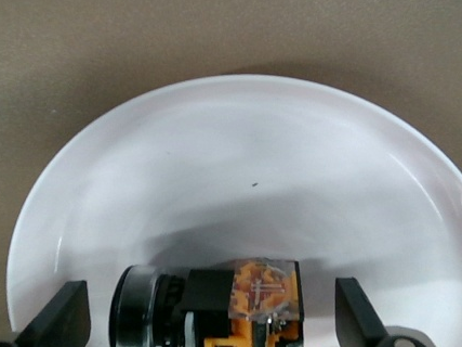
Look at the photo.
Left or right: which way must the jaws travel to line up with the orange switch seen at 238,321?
right

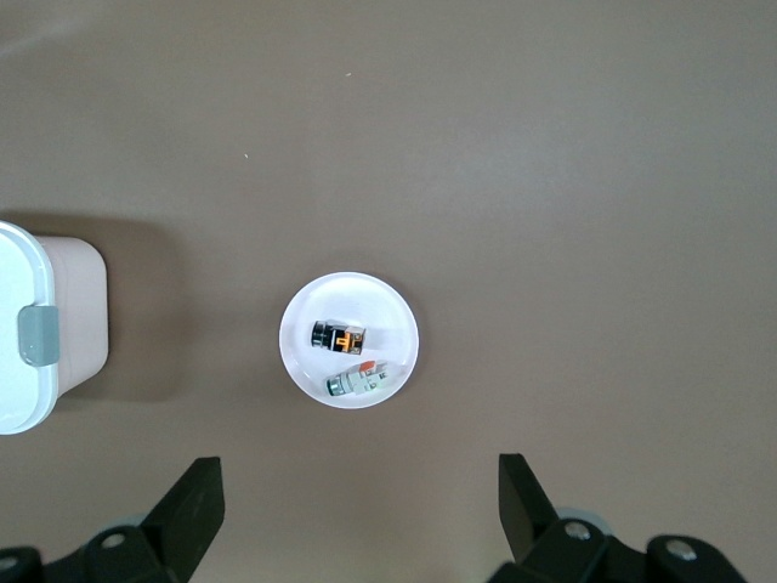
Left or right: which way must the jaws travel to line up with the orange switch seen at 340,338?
left

